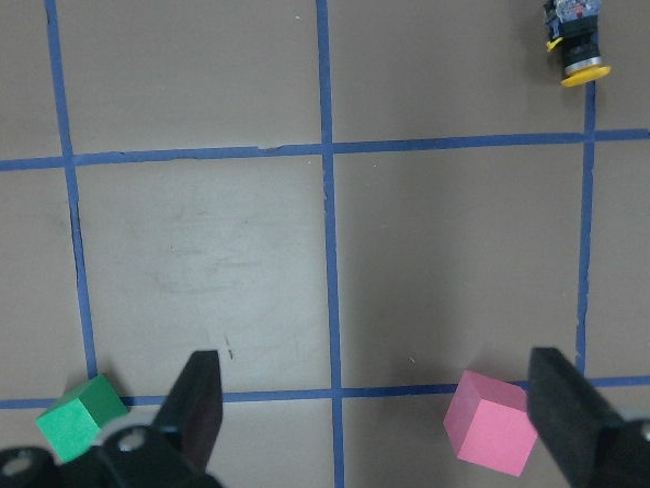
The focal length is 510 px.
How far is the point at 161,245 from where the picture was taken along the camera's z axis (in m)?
0.483

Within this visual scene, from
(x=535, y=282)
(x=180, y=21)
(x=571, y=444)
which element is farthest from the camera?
(x=535, y=282)

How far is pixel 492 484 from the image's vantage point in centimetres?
51.8

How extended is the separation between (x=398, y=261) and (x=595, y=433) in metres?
0.375

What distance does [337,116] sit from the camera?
459 millimetres

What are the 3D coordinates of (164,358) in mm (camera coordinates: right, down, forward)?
(-155, 110, 502)

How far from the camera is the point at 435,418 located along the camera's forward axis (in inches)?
19.96

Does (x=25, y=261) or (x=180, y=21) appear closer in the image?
(x=180, y=21)

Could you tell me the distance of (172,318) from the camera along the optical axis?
49.5 cm

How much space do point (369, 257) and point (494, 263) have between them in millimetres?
118

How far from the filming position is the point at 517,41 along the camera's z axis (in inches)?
17.57

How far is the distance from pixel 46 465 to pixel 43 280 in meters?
0.451

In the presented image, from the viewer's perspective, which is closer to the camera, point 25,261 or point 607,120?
point 607,120

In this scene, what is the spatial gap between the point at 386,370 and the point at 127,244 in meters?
0.274

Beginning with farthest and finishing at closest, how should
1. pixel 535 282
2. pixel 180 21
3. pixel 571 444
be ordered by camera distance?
pixel 535 282 → pixel 180 21 → pixel 571 444

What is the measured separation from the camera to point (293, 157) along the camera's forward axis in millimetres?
466

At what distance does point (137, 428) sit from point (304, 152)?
38.1 centimetres

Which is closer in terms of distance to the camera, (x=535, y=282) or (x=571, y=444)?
(x=571, y=444)

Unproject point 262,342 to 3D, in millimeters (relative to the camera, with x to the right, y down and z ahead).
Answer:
(-60, 95, 497)

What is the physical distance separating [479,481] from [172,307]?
35.2cm

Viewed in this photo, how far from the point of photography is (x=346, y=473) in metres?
0.519

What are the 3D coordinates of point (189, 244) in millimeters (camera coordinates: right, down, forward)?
(-127, 0, 482)

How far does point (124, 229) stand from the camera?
0.481 meters
